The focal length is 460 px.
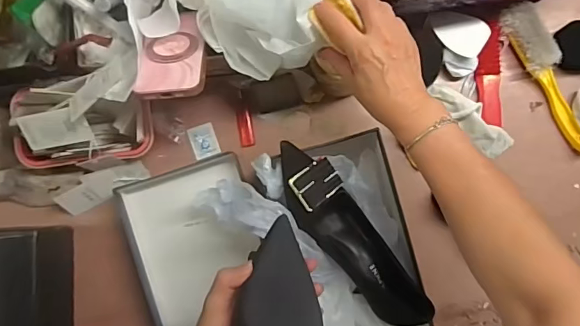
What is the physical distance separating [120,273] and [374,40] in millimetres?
477

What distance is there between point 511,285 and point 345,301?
246 millimetres

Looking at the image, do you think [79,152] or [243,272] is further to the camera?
[79,152]

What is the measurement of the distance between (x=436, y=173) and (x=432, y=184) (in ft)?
0.038

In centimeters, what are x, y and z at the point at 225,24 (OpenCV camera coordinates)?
(-7.1, -15.5, 52.1)

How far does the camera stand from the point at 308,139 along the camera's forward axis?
643 mm

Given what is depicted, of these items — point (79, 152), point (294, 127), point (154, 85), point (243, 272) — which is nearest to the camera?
point (243, 272)

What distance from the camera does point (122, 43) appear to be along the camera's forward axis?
21.56 inches

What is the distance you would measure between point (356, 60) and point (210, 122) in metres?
0.281

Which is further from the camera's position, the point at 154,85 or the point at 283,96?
the point at 283,96

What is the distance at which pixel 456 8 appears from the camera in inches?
24.57

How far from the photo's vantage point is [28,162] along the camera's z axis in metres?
0.606

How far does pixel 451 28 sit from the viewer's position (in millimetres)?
618

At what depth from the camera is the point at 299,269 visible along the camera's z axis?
42.8 centimetres

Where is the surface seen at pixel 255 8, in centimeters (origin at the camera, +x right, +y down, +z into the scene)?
(-3.4, -15.8, 47.0)

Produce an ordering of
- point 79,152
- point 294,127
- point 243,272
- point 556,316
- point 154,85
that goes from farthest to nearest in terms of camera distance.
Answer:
point 294,127 → point 79,152 → point 154,85 → point 243,272 → point 556,316

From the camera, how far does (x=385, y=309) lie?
555 millimetres

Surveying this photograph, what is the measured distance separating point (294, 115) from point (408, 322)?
306 mm

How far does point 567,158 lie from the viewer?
62.4 cm

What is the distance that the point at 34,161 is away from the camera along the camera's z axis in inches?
23.84

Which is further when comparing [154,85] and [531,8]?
[531,8]

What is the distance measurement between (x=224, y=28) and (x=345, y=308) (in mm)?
361

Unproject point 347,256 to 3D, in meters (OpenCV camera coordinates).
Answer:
(0.070, 0.114, 0.553)
